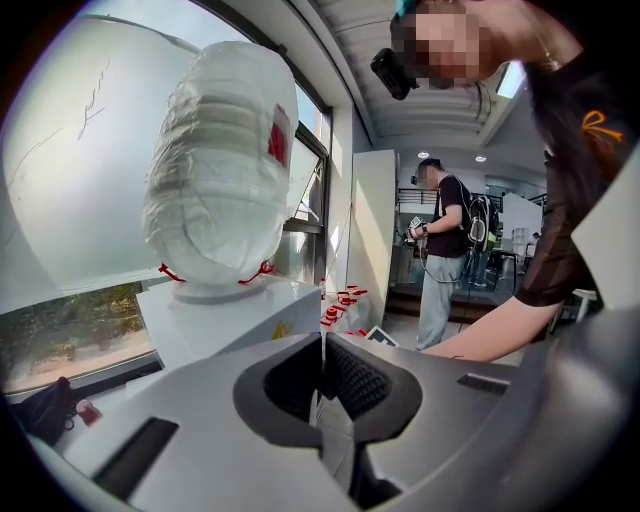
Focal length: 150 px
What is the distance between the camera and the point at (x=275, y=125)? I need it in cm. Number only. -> 18.5
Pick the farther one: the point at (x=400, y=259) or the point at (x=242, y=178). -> point at (x=400, y=259)
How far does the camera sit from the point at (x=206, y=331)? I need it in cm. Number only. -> 13.2
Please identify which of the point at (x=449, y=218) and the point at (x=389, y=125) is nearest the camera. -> point at (x=449, y=218)
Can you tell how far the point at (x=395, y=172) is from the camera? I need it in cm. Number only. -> 121.9
